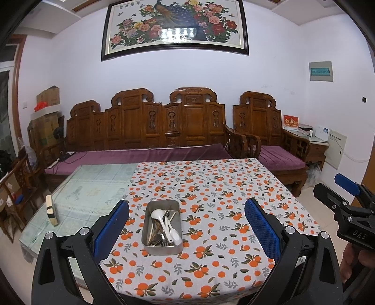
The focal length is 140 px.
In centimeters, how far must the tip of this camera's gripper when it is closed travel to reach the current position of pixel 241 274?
36.4

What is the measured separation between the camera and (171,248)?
0.350 metres

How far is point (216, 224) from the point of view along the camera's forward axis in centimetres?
48.1

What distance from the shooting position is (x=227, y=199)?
2.001 ft

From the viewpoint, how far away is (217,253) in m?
0.369

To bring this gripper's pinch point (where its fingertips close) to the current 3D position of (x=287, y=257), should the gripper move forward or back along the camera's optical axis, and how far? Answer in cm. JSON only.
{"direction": "back", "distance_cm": 8.6}

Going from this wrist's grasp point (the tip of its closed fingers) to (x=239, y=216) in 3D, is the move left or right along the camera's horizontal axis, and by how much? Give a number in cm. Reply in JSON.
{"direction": "right", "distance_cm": 20.2}

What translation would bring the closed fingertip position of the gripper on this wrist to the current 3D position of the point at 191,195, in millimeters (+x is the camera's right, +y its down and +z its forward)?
(20, 129, 508)

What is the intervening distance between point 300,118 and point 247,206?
2.208 meters

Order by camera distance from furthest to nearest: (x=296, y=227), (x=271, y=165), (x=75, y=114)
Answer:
(x=75, y=114) > (x=271, y=165) > (x=296, y=227)

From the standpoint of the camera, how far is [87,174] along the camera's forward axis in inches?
31.63

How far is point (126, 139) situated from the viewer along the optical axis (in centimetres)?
154.3

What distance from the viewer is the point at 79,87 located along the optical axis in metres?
1.342

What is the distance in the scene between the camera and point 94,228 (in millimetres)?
69

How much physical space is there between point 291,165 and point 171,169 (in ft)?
3.522

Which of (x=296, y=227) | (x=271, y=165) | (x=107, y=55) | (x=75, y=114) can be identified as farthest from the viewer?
(x=75, y=114)

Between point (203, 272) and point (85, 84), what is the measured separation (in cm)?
216.5

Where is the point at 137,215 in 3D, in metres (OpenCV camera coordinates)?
(-0.197, 0.222, 0.520)

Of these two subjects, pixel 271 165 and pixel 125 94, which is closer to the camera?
pixel 271 165

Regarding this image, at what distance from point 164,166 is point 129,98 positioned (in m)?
1.068

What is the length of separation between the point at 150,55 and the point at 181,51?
1.177 ft

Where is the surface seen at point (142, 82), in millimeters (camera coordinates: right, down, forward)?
(-514, -877, 1420)

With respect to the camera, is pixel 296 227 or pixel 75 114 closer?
pixel 296 227

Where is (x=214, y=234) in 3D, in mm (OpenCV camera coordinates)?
(95, 256, 440)

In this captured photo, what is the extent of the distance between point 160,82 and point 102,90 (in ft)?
2.488

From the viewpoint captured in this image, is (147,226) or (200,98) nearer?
(147,226)

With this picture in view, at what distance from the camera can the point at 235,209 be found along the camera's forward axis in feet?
1.787
